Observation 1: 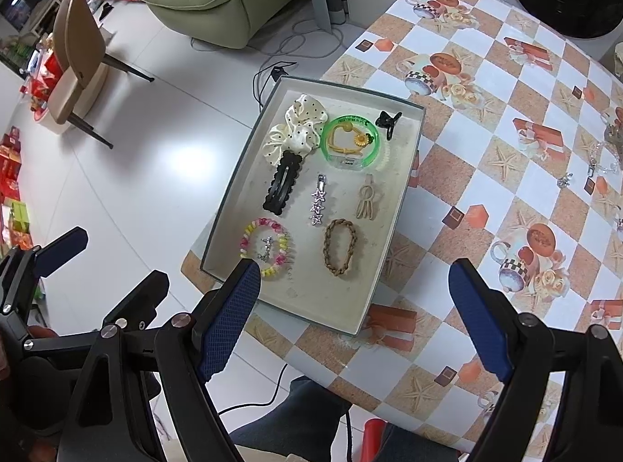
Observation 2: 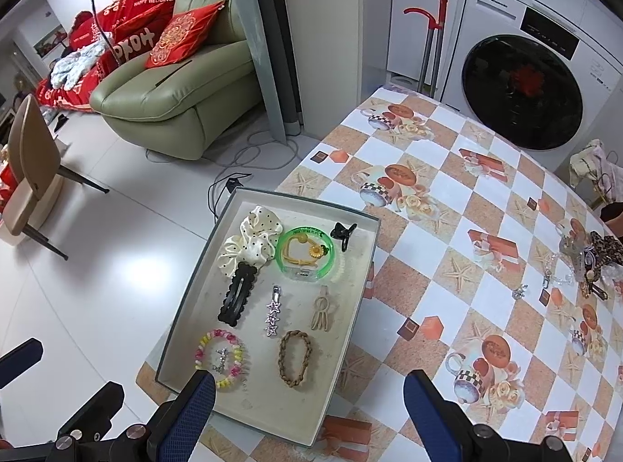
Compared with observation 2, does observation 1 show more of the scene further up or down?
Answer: down
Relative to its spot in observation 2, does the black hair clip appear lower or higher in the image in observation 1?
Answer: higher
